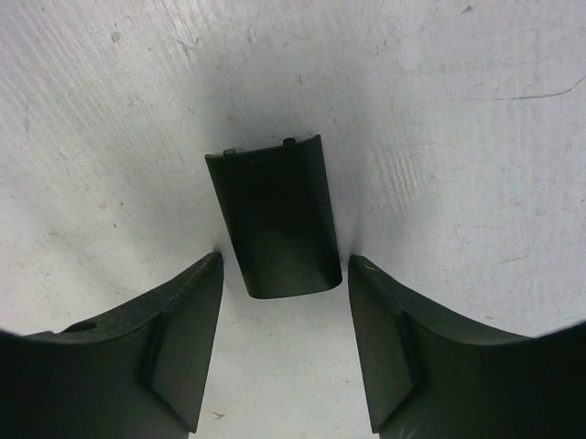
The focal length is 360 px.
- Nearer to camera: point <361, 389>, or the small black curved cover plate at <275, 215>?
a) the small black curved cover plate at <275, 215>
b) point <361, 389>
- a)
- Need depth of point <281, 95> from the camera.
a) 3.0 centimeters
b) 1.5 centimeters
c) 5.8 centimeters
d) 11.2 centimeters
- d)
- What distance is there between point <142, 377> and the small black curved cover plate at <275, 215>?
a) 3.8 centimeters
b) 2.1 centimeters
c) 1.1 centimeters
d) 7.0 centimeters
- d)
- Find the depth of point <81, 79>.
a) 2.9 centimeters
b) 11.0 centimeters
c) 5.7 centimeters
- b)
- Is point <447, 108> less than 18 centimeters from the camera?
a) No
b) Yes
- b)
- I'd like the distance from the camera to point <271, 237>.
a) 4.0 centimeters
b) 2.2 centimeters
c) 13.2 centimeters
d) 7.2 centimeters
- c)
